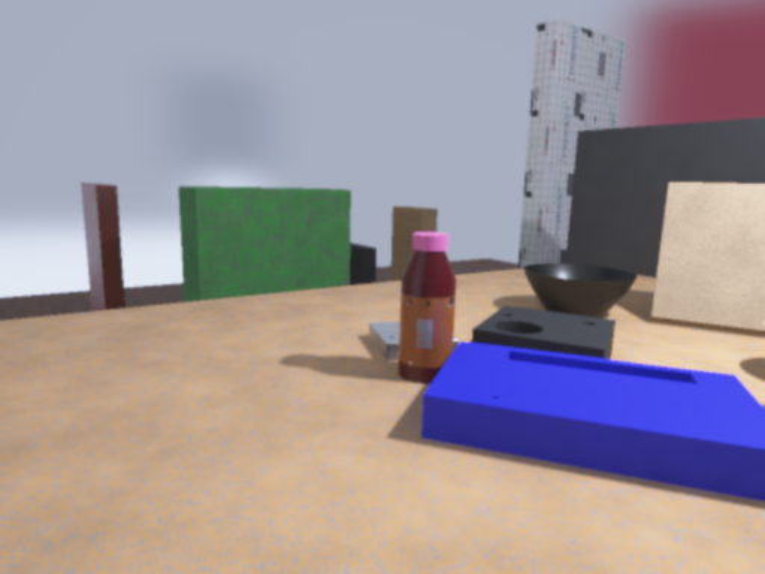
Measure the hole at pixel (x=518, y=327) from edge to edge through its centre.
1.8 in
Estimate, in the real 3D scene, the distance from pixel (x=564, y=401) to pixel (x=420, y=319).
5.5 in
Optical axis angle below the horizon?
11 degrees
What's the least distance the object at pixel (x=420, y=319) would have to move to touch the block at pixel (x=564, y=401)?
0.2 in
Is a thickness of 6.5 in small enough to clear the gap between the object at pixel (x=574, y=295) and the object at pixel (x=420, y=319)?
yes
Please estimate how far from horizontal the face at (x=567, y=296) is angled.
58 degrees
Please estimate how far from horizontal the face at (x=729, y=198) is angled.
60 degrees
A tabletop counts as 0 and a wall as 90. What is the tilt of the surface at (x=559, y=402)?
0 degrees
